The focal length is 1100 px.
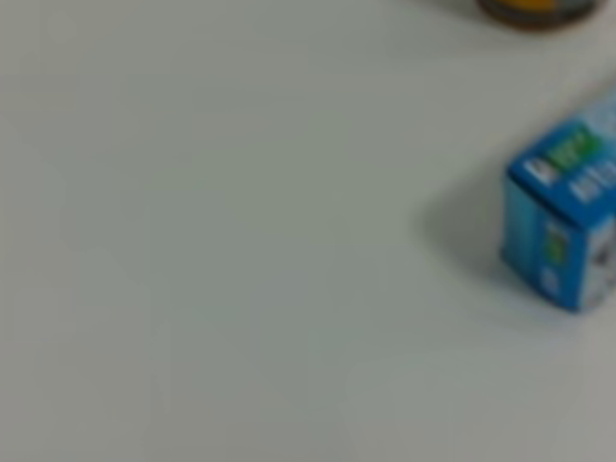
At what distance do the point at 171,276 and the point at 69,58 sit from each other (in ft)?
0.472

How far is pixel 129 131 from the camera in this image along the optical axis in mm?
500

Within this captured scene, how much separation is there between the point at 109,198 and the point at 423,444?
176 mm

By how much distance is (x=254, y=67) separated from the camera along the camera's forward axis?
1.695ft

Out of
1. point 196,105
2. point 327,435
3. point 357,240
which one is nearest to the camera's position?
point 327,435

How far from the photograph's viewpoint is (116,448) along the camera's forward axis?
0.409 meters

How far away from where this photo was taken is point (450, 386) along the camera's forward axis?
1.346 ft

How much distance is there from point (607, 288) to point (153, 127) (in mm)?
213

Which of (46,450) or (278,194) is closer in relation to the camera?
(46,450)

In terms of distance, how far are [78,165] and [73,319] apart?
81 mm

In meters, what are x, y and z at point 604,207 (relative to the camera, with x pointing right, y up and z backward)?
(0.102, 0.008, -0.379)

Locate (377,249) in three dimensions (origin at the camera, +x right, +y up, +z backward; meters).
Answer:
(0.029, -0.007, -0.449)

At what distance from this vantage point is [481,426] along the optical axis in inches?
15.75

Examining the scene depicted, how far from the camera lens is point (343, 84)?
505 millimetres

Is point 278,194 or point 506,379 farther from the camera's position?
point 278,194

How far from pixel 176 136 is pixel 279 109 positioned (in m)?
0.048

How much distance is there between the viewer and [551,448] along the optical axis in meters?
0.393

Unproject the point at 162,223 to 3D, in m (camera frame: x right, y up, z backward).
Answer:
(-0.062, 0.003, -0.468)

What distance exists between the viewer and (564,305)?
421 millimetres

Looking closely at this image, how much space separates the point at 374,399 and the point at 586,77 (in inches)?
7.24

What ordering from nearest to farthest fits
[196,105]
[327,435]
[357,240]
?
[327,435]
[357,240]
[196,105]

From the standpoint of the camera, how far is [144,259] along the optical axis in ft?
1.499
